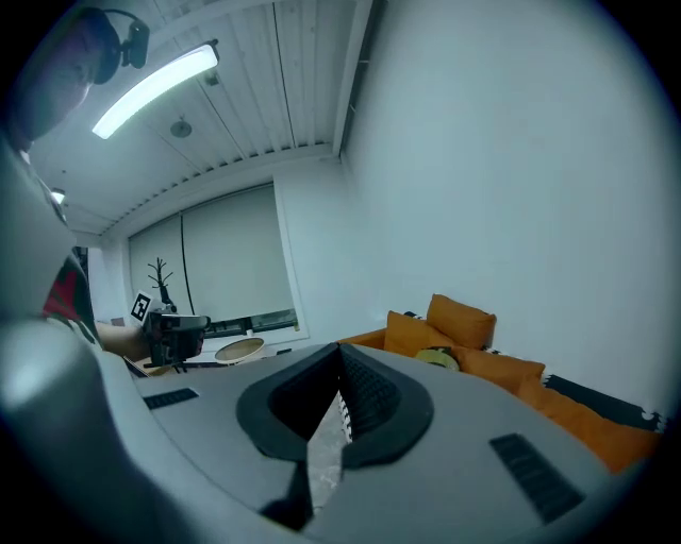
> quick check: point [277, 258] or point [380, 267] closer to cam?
point [380, 267]
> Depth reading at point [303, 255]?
1.99 m
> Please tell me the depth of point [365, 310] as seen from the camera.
2.08 m
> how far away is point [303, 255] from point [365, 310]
1.08 m
